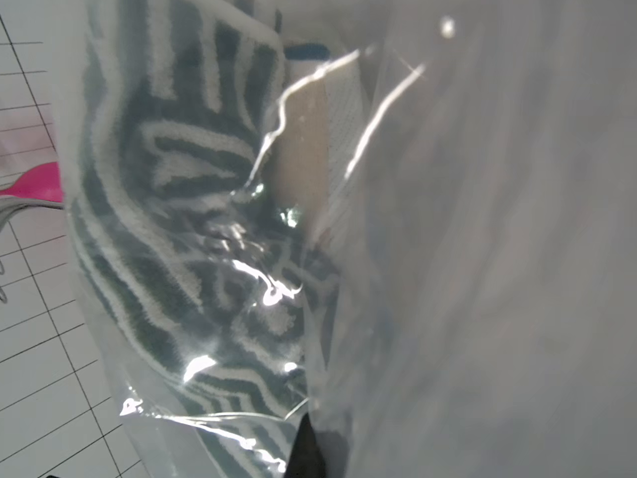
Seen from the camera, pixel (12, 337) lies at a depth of 27.4 inches.
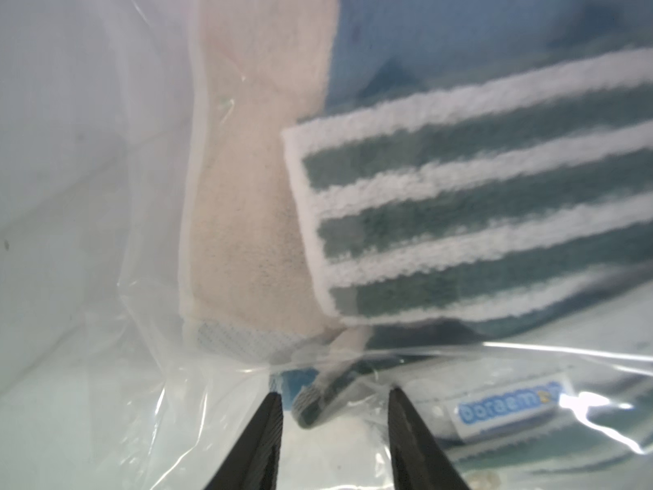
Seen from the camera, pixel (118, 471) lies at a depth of 4.6 inches.
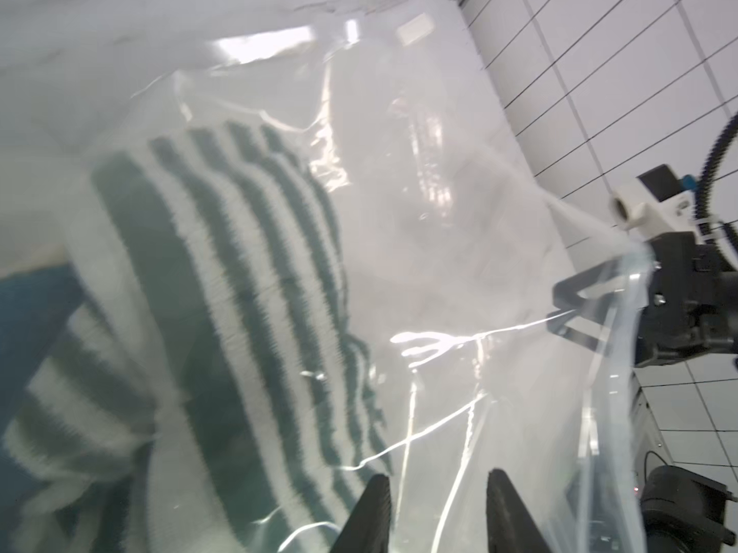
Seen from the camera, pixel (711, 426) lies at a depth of 18.5 inches.
